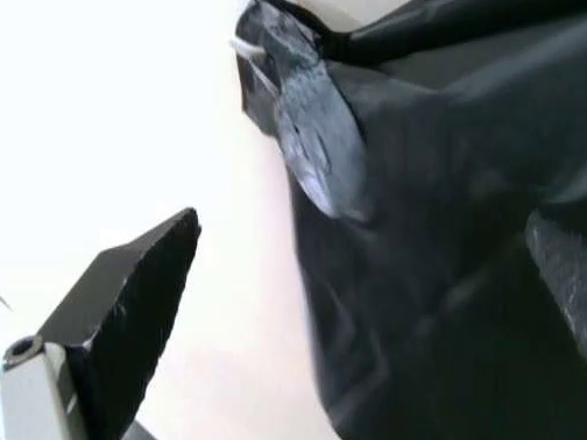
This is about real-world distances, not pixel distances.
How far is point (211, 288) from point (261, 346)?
0.072 m

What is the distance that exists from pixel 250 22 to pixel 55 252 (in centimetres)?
48.5

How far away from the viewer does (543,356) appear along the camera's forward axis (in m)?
0.210

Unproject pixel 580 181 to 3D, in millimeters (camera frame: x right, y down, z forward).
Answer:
(123, -13, 153)

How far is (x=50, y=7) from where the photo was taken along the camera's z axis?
14.25 inches

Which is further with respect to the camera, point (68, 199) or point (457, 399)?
point (68, 199)

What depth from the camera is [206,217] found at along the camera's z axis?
374 millimetres

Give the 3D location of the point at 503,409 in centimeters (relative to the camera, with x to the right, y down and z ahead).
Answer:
(13.1, 8.8, 22.6)

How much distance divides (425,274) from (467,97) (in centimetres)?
8.9

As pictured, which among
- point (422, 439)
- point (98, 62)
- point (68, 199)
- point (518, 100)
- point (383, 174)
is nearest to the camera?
point (518, 100)

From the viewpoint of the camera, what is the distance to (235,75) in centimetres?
28.8

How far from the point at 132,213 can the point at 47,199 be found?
167 mm

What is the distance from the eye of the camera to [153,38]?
31.6 centimetres

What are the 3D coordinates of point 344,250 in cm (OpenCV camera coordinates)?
(3.4, 1.5, 25.0)

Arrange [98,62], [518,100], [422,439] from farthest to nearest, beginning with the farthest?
[98,62] → [422,439] → [518,100]

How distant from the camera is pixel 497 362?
0.749 ft

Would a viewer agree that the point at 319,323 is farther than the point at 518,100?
Yes

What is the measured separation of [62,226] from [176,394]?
236mm

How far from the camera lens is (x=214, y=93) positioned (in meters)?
0.306

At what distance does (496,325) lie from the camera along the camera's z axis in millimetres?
222

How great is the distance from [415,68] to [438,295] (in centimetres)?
10.8

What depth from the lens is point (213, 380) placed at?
0.501 metres

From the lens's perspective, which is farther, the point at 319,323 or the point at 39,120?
the point at 39,120
